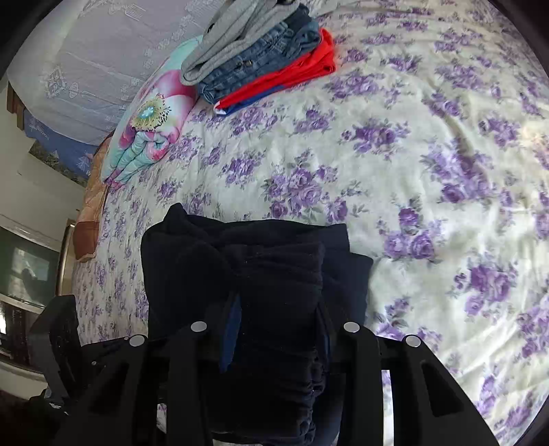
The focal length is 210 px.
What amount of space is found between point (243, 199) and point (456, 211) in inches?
8.36

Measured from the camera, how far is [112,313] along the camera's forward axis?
1.125 ft

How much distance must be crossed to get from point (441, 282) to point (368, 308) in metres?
0.06

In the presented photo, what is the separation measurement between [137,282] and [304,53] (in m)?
0.46

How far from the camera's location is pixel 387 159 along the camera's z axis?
0.16 meters

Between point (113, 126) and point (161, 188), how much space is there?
2.614ft

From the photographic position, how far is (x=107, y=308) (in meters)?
0.37

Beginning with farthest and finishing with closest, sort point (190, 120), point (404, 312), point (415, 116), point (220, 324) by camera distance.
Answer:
point (190, 120) → point (415, 116) → point (404, 312) → point (220, 324)

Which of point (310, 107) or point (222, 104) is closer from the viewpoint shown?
point (310, 107)

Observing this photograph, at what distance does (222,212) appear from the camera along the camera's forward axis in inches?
9.62

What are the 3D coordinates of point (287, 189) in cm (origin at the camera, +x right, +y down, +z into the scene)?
(1.1, -4.3, 20.5)

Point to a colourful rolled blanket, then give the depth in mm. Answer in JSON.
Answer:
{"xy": [151, 127], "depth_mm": 326}

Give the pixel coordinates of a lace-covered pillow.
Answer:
[103,51]

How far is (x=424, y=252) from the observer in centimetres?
12.5

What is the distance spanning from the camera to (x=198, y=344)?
2.58 inches

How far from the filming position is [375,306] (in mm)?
133

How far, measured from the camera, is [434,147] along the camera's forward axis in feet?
0.45

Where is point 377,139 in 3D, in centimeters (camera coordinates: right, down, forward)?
(9.5, -8.8, 16.8)

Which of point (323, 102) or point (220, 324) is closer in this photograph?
point (220, 324)
